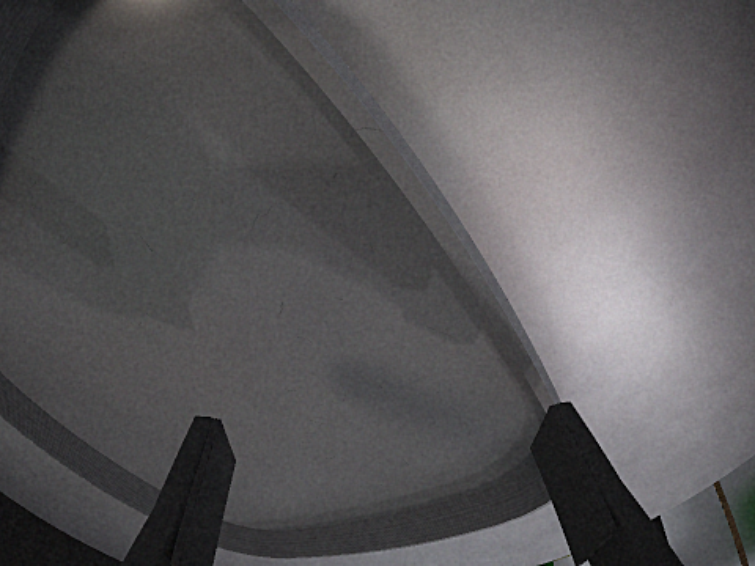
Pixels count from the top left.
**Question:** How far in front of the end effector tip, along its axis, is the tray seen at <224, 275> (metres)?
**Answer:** 0.04 meters

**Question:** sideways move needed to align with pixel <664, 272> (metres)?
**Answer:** 0.10 meters to the right

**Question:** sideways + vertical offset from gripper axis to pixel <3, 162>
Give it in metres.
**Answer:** 0.13 meters to the left / 0.07 meters up

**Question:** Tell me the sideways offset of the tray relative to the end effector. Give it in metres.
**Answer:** 0.05 meters to the left

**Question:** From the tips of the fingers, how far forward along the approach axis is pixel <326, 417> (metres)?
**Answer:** 0.05 meters

